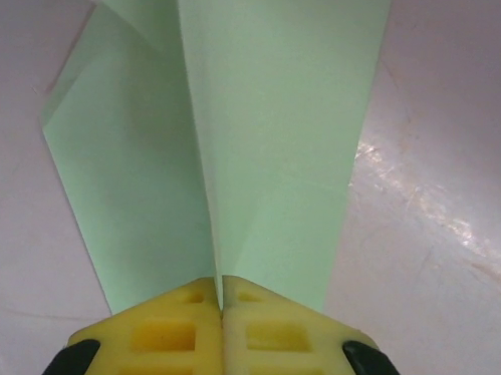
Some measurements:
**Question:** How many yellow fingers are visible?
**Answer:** There are two yellow fingers.

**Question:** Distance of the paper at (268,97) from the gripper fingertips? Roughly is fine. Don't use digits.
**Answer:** Sixty-four millimetres.

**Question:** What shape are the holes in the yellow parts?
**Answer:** Roughly rectangular

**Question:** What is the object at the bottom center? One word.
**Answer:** Gripper

